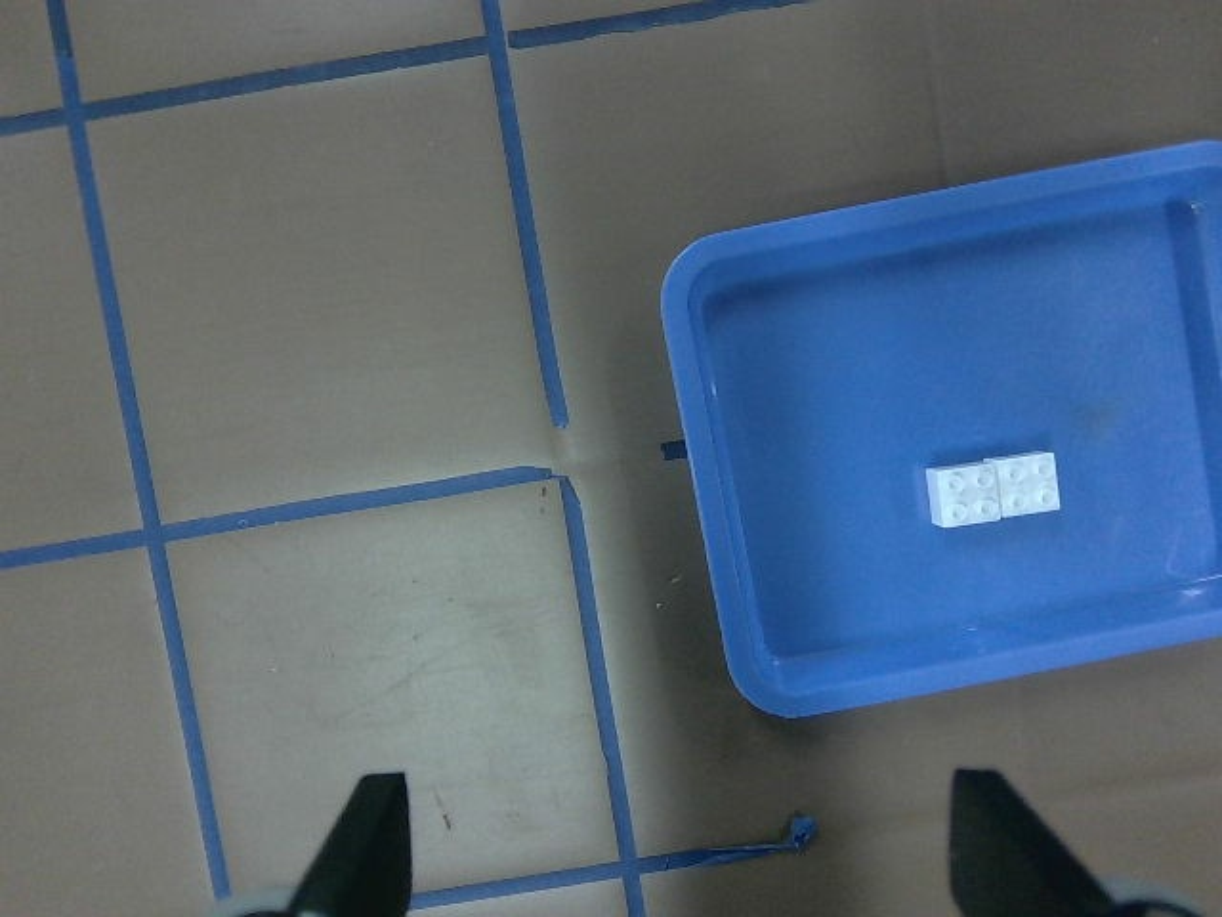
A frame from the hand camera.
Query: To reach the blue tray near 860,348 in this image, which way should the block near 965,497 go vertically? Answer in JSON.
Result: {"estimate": "up"}
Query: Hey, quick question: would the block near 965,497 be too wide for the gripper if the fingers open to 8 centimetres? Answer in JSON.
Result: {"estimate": false}
